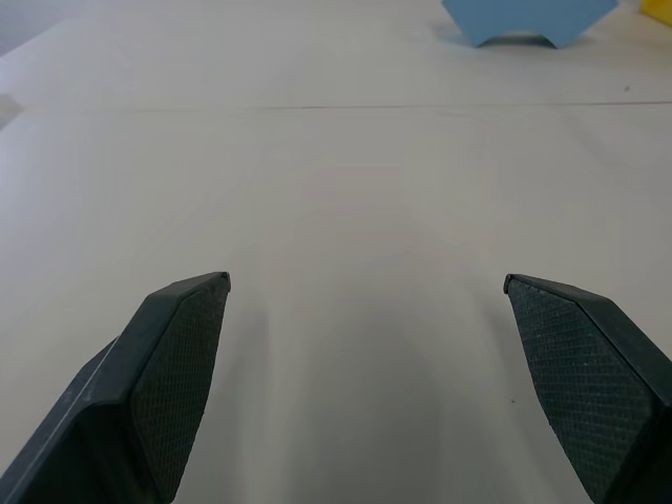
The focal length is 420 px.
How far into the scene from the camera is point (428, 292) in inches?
5.63

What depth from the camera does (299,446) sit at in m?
0.107

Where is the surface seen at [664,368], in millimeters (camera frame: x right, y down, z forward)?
(49, 17, 61)

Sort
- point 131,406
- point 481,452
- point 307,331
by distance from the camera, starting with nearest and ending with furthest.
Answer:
point 131,406 < point 481,452 < point 307,331

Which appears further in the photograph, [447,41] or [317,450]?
[447,41]

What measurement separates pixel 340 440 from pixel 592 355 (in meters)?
0.066

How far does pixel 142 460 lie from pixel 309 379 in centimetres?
6.5

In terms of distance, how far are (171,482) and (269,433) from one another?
0.147 ft

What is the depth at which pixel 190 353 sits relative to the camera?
2.98 inches

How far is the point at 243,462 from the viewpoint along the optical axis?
0.341ft

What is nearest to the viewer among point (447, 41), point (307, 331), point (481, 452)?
point (481, 452)

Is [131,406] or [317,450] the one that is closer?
[131,406]

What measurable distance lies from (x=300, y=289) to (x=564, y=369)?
0.089m

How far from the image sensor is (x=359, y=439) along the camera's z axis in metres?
0.109

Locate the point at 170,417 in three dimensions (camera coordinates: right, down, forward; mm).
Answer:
(-27, 27, 67)

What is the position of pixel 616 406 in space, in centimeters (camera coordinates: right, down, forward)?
(4.3, 2.4, 6.3)

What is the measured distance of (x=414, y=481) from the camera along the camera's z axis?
99 millimetres

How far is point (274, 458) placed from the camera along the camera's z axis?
105 millimetres

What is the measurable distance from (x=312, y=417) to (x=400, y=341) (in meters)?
0.036

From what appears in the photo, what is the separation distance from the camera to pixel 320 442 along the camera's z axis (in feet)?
0.355

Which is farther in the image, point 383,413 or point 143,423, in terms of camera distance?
point 383,413

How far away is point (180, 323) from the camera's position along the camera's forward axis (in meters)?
0.072

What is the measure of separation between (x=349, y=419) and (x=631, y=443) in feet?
0.224
